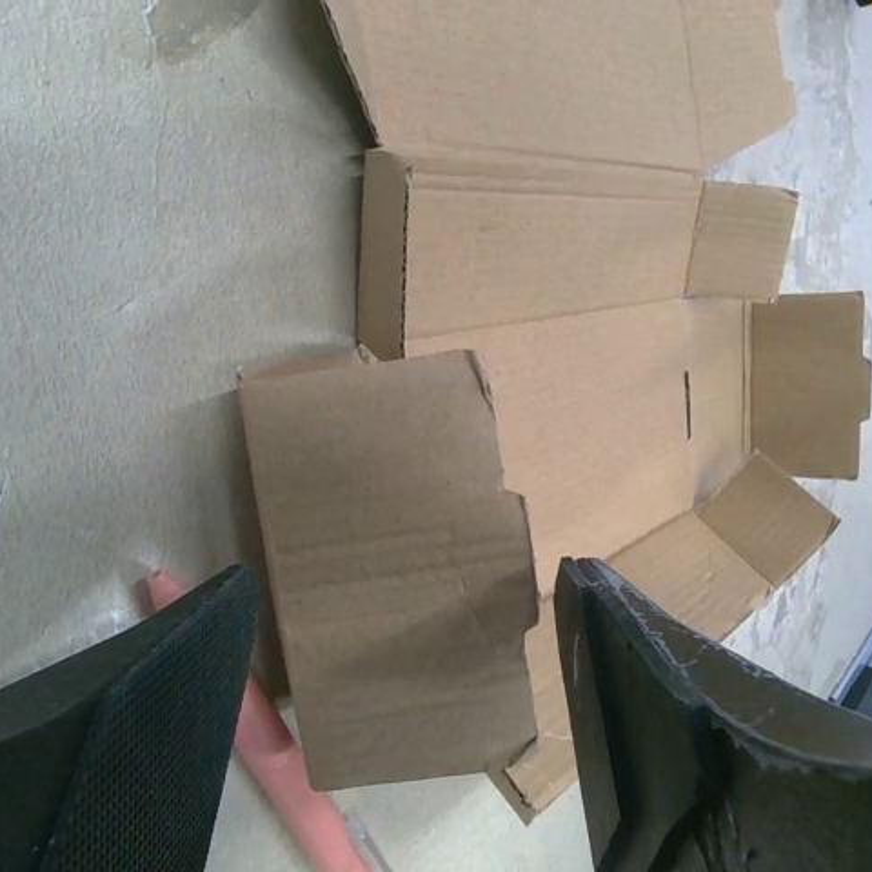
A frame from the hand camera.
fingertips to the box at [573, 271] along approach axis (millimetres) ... 143
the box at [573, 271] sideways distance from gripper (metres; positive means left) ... -0.05
